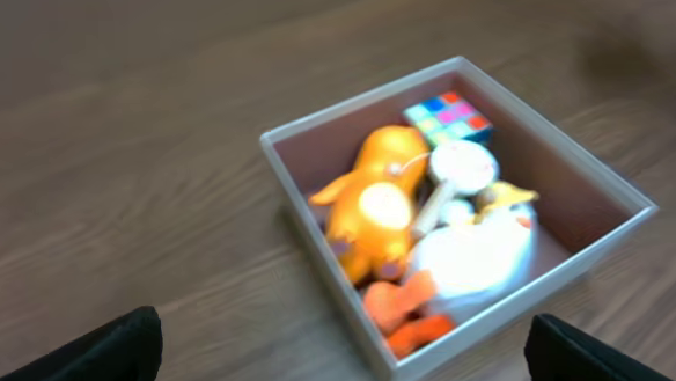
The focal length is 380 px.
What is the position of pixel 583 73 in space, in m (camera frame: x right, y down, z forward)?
(0.291, -0.138, 0.435)

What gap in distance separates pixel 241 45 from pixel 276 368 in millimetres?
432

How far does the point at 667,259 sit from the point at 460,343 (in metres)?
0.20

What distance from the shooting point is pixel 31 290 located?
33.0 centimetres

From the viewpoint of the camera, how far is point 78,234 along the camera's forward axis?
36.1 centimetres

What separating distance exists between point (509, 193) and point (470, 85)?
109 mm

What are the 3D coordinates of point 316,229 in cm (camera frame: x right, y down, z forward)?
(-1.3, 2.5, 24.1)

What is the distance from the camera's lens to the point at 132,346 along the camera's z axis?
8.3 cm

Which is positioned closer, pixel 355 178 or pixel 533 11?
pixel 355 178

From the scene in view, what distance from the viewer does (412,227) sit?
0.27m

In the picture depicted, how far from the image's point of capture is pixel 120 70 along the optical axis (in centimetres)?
51.9

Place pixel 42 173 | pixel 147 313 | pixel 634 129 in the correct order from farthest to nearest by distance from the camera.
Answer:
pixel 42 173 > pixel 634 129 > pixel 147 313

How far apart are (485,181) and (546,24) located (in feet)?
1.13

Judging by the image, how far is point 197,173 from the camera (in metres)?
0.40

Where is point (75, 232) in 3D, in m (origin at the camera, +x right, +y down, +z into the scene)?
(-0.251, 0.040, 0.362)

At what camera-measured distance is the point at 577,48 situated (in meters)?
0.46

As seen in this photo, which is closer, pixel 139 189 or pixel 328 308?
pixel 328 308

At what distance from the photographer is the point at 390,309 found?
25.2cm

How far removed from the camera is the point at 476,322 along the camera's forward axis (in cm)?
20.1

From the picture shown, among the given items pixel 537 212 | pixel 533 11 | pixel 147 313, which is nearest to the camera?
pixel 147 313

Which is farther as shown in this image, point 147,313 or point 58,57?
point 58,57

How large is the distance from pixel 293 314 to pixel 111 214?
0.21m

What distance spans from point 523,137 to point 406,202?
11.6 centimetres
